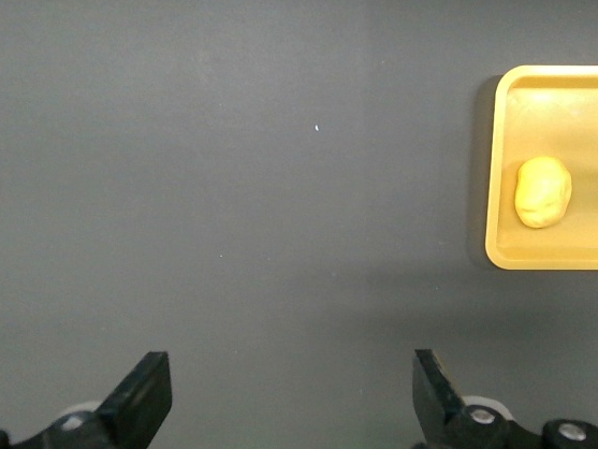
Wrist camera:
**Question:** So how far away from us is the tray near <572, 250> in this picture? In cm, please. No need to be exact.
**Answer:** 55

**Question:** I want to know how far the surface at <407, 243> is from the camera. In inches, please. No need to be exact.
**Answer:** 22

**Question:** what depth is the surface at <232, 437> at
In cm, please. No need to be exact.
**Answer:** 64

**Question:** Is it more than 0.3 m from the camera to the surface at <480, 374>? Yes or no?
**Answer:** yes

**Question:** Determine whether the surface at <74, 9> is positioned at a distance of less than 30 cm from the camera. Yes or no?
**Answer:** no

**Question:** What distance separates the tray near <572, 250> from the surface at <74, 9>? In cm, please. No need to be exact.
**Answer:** 74

